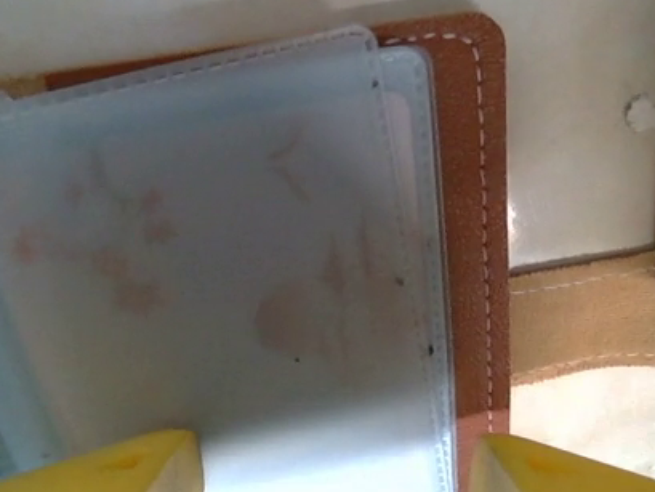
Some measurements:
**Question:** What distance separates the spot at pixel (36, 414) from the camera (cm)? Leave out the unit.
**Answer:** 9.2

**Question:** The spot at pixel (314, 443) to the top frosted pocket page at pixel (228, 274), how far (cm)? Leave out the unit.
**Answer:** 3.3

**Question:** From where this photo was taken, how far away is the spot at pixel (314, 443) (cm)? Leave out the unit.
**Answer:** 10.2

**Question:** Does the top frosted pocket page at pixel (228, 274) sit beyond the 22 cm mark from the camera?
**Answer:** no

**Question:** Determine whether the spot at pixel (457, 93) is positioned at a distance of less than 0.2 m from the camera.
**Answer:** yes

